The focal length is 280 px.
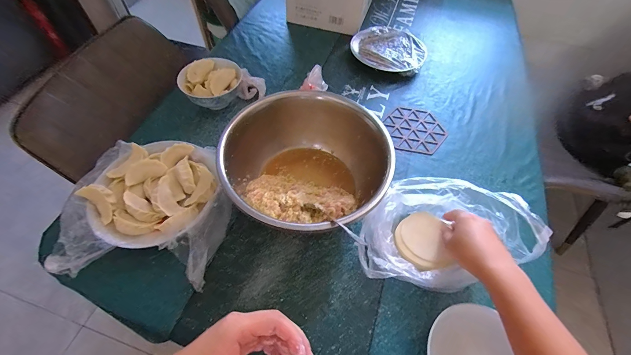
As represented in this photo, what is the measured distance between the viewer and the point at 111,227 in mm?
422

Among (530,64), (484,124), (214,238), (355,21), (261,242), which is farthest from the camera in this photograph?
(530,64)

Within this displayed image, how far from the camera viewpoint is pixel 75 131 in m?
0.694

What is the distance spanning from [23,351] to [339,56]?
1499mm

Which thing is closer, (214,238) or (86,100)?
(214,238)

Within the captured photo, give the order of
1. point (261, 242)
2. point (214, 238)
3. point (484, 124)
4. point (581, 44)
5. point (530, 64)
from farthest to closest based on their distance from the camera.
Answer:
point (530, 64), point (581, 44), point (484, 124), point (261, 242), point (214, 238)

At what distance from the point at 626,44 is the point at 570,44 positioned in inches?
5.37

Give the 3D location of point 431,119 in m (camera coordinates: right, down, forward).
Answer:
(0.251, -0.126, 0.611)

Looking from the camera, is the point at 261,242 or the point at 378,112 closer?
the point at 261,242

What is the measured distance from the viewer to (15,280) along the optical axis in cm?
103.7

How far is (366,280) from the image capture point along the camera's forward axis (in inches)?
16.30

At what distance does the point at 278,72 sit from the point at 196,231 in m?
0.453

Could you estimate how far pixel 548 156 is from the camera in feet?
3.380

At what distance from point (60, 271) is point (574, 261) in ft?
5.268

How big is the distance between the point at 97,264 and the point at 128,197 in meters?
0.101

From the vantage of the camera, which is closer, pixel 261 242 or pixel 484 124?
pixel 261 242

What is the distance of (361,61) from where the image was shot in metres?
0.703

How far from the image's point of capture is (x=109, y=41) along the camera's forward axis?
2.030 feet

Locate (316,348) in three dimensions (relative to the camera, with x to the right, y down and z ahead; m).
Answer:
(0.001, 0.221, 0.364)

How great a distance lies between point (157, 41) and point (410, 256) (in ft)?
2.674

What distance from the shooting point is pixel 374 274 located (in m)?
0.379

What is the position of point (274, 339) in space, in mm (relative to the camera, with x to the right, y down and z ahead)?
(-39, 155, 269)

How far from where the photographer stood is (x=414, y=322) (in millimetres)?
386
